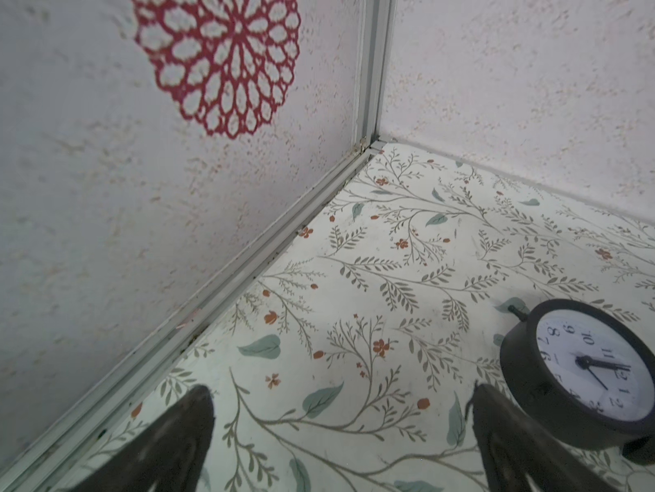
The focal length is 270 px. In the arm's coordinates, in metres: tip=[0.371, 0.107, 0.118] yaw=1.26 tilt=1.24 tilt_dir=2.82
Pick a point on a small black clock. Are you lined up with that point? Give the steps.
Small black clock: at (586, 378)
Spot straight below the gripper: (342, 460)
Gap right in the image ≈ 0.161 m
Gap up in the image ≈ 0.036 m
Image right, in the arm's axes = (cos(yaw), sin(yaw)) = (cos(1.26), sin(1.26)) = (0.306, 0.952)
Image up, in the arm's axes = (-sin(yaw), cos(yaw)) = (-0.952, 0.306)
Move = gap right × image right + gap up × image up = 0.161 × (0.306, 0.952) + 0.036 × (-0.952, 0.306) = (0.015, 0.164) m
Target = tip + move = (0.371, 0.107) + (0.015, 0.164) = (0.386, 0.271) m
Length of the move = √(0.015² + 0.164²) = 0.165 m
Lined up (within 0.02 m)? 0.165 ≥ 0.02, so no
